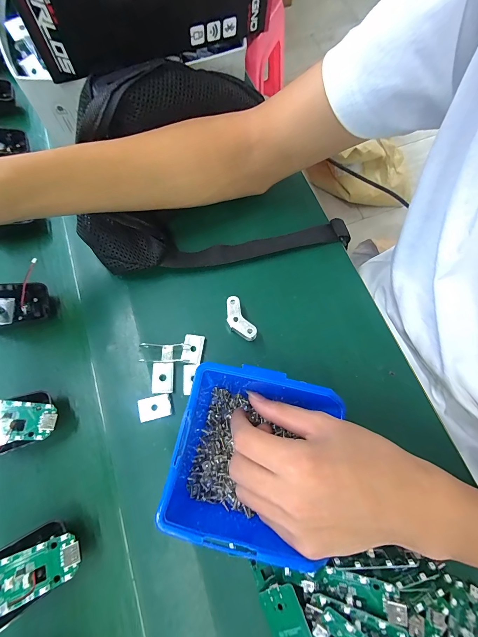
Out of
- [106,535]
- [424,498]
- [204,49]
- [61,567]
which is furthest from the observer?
[204,49]

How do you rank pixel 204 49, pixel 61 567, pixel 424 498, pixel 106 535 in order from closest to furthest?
pixel 424 498 → pixel 61 567 → pixel 106 535 → pixel 204 49

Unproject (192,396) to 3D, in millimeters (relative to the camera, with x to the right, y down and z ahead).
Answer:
(-34, 57, 203)

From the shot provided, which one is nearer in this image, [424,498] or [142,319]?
[424,498]

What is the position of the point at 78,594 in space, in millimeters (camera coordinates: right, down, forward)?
(-128, 220, 220)

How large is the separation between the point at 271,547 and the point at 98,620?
0.530 feet

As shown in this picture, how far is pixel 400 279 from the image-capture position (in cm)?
28.9

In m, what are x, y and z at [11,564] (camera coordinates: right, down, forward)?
(-0.163, 0.176, 0.198)

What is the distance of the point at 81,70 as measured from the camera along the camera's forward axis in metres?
0.267

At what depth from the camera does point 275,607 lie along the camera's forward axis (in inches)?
7.84

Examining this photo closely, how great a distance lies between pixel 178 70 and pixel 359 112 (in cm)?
17.1

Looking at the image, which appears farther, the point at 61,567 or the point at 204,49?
the point at 204,49

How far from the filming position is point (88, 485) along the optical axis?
24.1cm

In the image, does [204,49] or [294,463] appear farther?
[204,49]

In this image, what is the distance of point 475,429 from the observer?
316mm

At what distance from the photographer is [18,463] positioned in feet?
0.803

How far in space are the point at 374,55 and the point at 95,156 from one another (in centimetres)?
21.1

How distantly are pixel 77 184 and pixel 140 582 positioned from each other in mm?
317

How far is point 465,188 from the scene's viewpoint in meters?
0.187

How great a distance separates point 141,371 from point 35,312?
0.132m

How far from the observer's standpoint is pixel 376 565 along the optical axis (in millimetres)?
193

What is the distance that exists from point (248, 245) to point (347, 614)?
0.314 m

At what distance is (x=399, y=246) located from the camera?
27.4 cm
